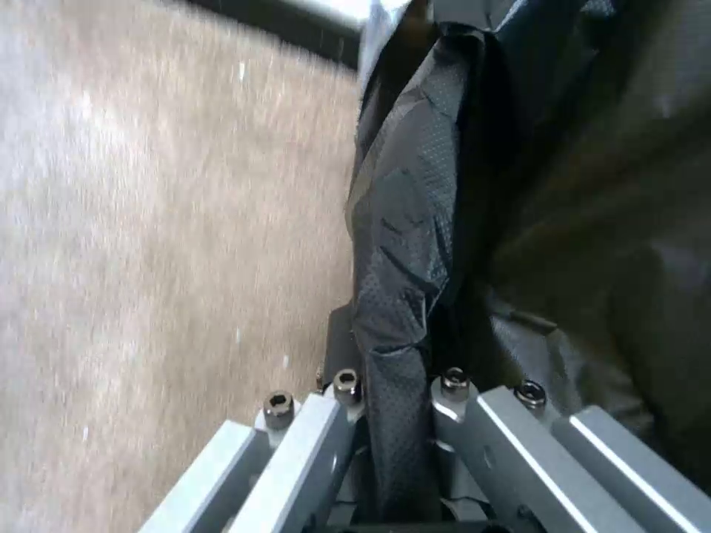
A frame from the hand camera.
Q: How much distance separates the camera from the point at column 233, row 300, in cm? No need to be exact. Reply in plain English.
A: From where the picture was taken, the point at column 233, row 300 is about 34 centimetres away.
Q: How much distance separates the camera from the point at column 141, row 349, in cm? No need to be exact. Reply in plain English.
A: From where the picture was taken, the point at column 141, row 349 is about 31 centimetres away.
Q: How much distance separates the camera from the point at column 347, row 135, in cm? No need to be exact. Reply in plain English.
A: From where the picture was taken, the point at column 347, row 135 is about 42 centimetres away.
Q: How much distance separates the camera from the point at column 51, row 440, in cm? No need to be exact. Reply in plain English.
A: From where the picture was taken, the point at column 51, row 440 is about 28 centimetres away.
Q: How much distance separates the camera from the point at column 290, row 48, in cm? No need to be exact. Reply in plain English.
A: From where the picture was taken, the point at column 290, row 48 is about 43 centimetres away.
